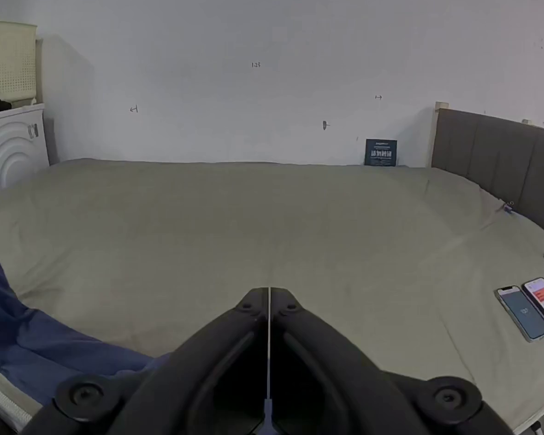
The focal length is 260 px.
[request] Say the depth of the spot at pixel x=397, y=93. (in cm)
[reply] 111.0 cm
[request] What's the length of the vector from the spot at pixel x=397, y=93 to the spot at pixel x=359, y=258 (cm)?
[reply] 100.7 cm
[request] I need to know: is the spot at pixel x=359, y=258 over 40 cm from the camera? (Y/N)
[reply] Y
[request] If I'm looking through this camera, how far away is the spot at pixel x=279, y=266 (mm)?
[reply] 507 mm
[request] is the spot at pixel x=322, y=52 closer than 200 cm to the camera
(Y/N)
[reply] Y
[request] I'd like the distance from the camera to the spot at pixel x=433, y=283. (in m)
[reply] 0.442 m
